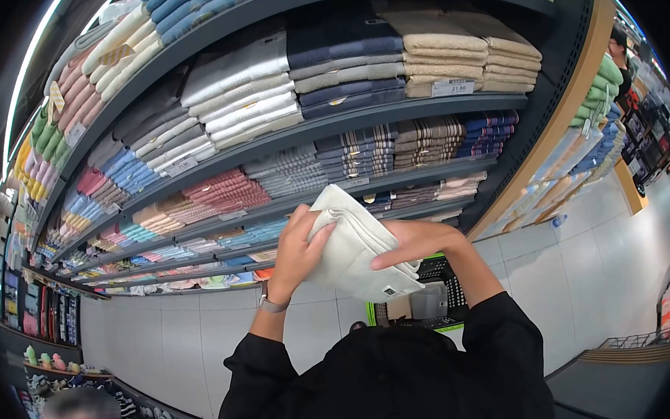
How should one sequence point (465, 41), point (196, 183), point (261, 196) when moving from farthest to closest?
point (261, 196) → point (196, 183) → point (465, 41)

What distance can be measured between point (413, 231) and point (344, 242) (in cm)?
10.3

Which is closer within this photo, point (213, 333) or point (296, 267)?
point (296, 267)

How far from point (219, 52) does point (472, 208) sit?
3.587ft

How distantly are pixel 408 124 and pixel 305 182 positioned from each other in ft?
1.080

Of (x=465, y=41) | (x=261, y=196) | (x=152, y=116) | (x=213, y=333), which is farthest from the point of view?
(x=213, y=333)

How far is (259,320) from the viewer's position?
0.354m

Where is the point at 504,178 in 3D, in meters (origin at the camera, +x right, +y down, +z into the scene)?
(0.571, -0.115, 0.641)

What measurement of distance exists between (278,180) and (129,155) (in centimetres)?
42.6

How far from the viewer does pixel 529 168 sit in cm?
54.2

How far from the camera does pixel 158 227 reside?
0.743 metres

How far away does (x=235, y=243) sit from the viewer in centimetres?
97.4

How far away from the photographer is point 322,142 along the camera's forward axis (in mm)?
536

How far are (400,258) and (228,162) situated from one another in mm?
438

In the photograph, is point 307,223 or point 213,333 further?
point 213,333

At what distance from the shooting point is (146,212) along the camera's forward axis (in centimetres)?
65.4

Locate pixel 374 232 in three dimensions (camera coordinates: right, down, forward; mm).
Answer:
(57, 33, 336)

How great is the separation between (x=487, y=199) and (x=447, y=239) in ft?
2.213

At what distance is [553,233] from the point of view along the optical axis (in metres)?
1.336

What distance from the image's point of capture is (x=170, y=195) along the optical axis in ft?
1.957

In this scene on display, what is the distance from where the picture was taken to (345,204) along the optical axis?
1.150 feet

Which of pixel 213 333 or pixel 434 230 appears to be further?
pixel 213 333

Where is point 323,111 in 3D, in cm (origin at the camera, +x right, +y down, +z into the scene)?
(-2.2, -19.4, 43.7)
